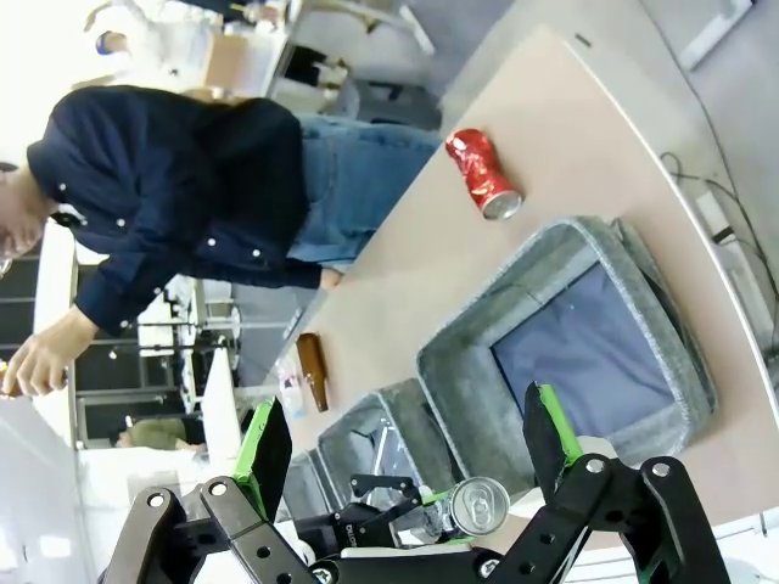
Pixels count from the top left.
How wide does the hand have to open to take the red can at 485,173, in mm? 51 mm, roughly.
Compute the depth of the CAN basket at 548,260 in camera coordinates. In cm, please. Looks like 42.4 cm.
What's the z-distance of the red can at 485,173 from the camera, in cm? Maybe 51.6 cm.
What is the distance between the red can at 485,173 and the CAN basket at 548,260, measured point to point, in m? Roughly 0.153 m.
